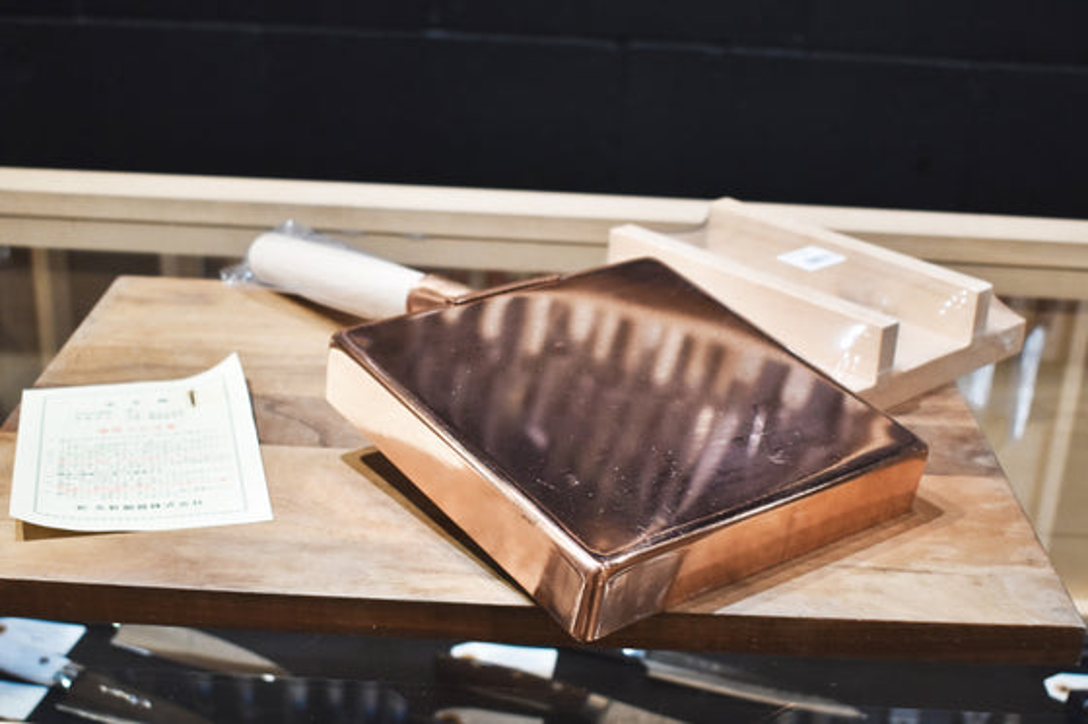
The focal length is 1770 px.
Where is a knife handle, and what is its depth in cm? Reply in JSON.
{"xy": [517, 686], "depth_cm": 78.7}
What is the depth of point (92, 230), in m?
1.103
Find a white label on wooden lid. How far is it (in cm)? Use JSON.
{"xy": [811, 259], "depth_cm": 102.9}
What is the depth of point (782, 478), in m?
0.784
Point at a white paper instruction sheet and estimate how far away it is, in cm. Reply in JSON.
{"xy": [140, 455], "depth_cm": 86.4}
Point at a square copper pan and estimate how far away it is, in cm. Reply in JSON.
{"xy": [620, 435], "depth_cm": 80.8}
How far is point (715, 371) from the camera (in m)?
0.866
